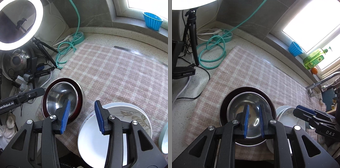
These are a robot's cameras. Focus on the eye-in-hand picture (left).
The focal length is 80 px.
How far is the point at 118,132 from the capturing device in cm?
5.5

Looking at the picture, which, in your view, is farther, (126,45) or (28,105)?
(28,105)

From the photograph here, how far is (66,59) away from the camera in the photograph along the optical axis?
42.1cm

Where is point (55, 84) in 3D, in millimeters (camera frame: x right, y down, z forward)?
(-89, 1, 237)

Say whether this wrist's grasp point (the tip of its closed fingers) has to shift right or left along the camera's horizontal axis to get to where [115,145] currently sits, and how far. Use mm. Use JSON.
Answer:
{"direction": "right", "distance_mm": 26}

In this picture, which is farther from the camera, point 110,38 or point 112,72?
point 110,38

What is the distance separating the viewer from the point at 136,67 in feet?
0.763

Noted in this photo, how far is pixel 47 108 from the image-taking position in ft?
0.715

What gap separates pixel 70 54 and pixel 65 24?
0.290m

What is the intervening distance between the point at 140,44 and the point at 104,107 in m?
0.362

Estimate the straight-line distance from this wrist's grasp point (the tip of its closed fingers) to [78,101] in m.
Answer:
0.058

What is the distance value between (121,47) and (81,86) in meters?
0.268

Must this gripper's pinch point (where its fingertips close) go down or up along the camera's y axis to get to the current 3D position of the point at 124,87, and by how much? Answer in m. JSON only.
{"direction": "up", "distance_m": 0.023}

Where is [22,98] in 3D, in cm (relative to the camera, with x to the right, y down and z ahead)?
(-11.3, 2.9, 11.4)

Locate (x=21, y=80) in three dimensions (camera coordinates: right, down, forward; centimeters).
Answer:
(-39.7, -1.9, 39.8)

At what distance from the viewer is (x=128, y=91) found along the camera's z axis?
21.5 cm

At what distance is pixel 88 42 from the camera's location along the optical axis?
1.376ft

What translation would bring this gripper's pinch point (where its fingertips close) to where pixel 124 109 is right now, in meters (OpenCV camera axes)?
(0.098, 0.027, 0.031)

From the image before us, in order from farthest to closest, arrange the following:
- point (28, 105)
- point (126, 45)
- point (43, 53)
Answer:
point (28, 105) → point (43, 53) → point (126, 45)

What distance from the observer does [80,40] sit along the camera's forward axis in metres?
0.431

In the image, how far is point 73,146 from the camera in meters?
0.203

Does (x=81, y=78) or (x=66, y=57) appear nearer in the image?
(x=81, y=78)

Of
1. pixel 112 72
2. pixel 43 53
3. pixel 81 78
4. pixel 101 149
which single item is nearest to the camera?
pixel 101 149

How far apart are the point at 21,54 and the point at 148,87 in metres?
0.772

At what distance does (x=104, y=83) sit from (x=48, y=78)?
31.1 centimetres

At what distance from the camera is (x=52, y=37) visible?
451 mm

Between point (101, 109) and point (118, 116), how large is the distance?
4.33 inches
